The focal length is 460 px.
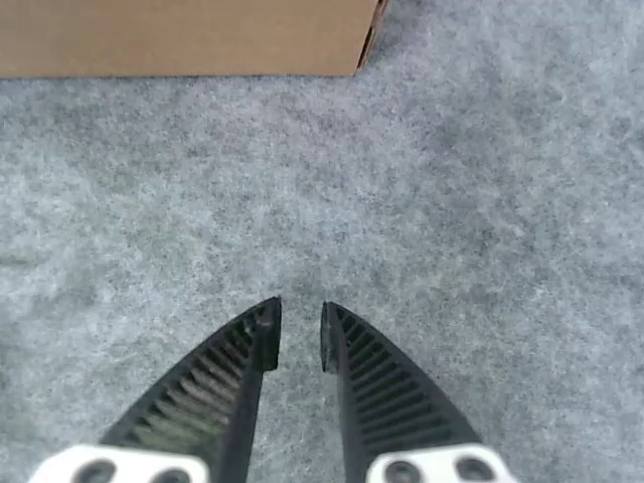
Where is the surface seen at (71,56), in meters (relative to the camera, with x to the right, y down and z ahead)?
(-0.087, -0.064, 0.162)

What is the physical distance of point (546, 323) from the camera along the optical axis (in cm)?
16.3

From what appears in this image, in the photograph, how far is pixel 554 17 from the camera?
0.591 feet

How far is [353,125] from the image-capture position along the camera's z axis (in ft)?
0.560

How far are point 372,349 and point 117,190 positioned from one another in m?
0.109

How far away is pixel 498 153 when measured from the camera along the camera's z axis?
171 millimetres

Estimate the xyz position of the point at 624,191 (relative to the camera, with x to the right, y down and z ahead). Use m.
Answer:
(0.114, -0.018, 0.171)

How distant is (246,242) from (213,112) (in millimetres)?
50

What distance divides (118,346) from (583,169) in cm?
17.8

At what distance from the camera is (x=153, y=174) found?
164 millimetres

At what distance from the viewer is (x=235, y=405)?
0.290 feet

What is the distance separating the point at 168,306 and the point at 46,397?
0.048 metres

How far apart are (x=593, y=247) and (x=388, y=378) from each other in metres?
0.112

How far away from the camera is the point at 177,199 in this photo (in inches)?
6.41

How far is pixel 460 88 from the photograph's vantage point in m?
0.175

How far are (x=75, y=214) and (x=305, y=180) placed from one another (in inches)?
3.20

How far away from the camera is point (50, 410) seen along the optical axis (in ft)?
0.490

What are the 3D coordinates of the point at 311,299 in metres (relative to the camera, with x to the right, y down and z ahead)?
(-0.003, 0.021, 0.159)
